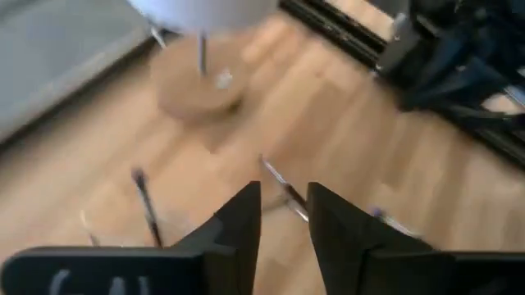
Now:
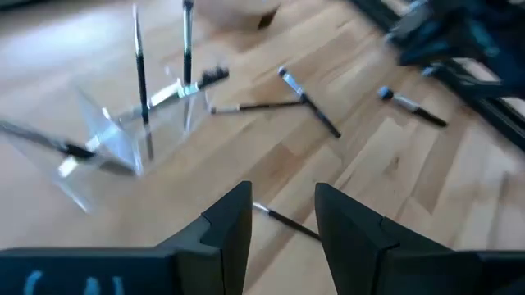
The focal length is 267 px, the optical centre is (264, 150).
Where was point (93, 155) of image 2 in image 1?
out of view
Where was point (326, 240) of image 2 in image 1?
on the gripper
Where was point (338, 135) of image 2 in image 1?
hidden
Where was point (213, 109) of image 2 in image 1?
hidden
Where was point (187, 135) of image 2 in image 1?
hidden
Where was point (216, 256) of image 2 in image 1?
on the gripper
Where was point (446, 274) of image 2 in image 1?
on the gripper
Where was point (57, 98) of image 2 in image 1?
hidden
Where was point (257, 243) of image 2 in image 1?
out of view
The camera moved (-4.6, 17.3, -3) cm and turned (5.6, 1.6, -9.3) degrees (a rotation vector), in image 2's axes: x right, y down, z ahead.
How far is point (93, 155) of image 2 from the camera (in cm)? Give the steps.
Same point in image 1: out of view, so can't triangulate
Depth by eye: about 22.5 cm
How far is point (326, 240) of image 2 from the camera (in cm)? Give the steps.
Same point in image 1: it moves with the camera, so can't triangulate
Depth by eye: about 9.3 cm
